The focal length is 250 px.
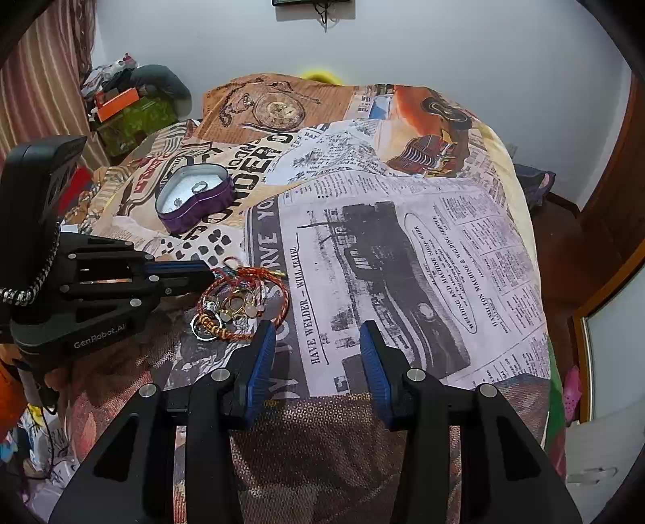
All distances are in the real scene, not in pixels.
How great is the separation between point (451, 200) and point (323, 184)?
0.152 meters

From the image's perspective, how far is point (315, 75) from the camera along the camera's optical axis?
108.6 centimetres

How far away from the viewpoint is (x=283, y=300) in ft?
0.534

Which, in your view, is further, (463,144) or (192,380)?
(463,144)

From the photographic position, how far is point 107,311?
96 mm

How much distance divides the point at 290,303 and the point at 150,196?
0.302m

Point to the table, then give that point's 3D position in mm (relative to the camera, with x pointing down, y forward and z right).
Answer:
[403, 262], at (-3, 196, 73)

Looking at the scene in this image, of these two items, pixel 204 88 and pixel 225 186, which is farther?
pixel 204 88

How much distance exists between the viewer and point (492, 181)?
318mm

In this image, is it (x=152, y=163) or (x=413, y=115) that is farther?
(x=413, y=115)

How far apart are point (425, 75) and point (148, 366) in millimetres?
1512

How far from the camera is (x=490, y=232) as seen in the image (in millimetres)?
224

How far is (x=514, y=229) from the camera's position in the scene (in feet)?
0.794

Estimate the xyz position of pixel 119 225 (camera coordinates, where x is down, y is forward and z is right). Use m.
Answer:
(-0.057, 0.267, -0.273)

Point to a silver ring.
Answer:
[199,186]

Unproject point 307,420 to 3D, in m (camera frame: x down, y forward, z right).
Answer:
(0.072, 0.101, -0.003)

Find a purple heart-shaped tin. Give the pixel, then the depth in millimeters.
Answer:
(201, 213), 272 millimeters

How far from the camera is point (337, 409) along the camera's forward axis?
0.106m

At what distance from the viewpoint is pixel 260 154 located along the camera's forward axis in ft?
1.096

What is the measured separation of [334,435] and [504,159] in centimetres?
61.6
